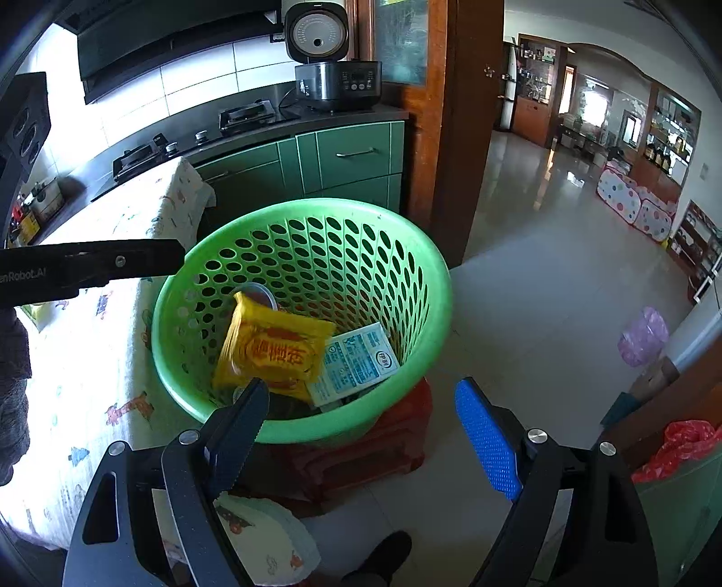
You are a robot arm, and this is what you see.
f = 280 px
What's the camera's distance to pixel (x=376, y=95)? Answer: 0.726 m
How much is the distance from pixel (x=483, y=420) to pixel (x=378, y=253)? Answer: 0.252 m
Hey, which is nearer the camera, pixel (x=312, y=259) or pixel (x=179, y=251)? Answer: Pixel (x=179, y=251)
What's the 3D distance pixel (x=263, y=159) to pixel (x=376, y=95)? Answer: 0.433 m
